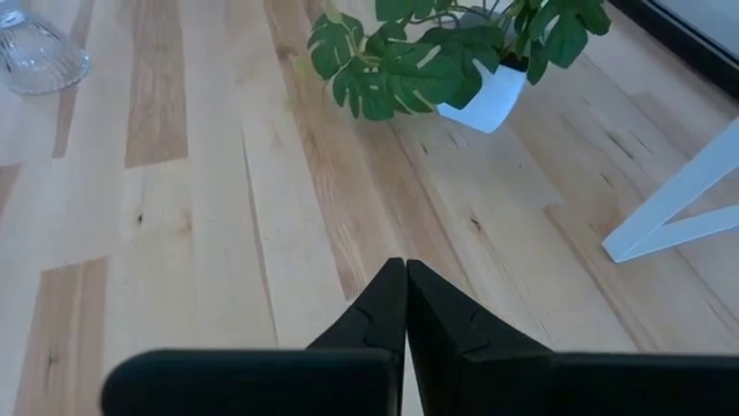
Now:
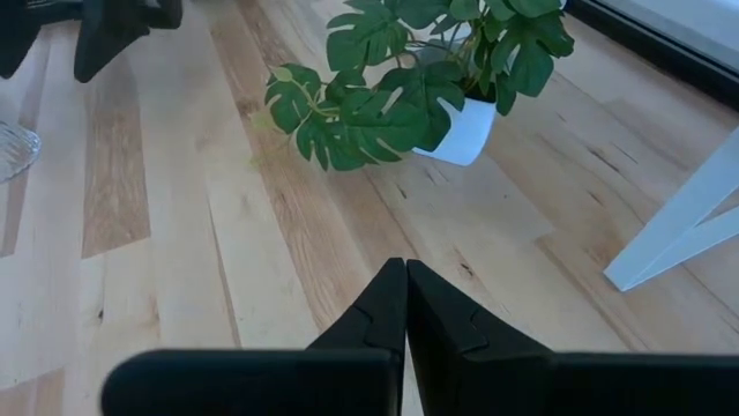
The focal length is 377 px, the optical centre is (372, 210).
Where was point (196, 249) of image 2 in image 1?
[229, 173]
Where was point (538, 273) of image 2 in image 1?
[541, 236]
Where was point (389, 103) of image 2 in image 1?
[426, 59]
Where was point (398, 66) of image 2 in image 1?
[439, 26]
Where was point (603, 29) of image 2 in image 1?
[642, 22]
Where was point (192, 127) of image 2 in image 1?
[232, 64]
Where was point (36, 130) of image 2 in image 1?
[86, 47]
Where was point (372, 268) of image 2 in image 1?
[389, 212]
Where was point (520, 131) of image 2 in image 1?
[544, 108]
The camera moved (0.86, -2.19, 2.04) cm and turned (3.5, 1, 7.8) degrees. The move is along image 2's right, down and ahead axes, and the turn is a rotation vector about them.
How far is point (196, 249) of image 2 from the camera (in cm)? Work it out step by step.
In image 1: (229, 173)
Lens distortion: small
With the camera's turn undone = (229, 173) rotated by (-3.5, -1, -7.8) degrees = (220, 216)
Shift in y = 216 - 249 = -33 px
Pixels from centre = 216 - 210 = 6 px
Depth = (focal length * move down - pixels from centre * move ahead) / shift = (377 * (-2.19) - 6 * 2.04) / (-33) = (-825.63 - 12.24) / (-33) = -837.87 / (-33) = 25.4 cm
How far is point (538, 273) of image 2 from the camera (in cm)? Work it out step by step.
In image 1: (541, 236)
Lens distortion: small
With the camera's turn undone = (541, 236) rotated by (-3.5, -1, -7.8) degrees = (537, 236)
Shift in y = 236 - 273 = -37 px
Pixels from centre = 236 - 210 = 26 px
Depth = (focal length * move down - pixels from centre * move ahead) / shift = (377 * (-2.19) - 26 * 2.04) / (-37) = (-825.63 - 53.04) / (-37) = -878.67 / (-37) = 23.7 cm
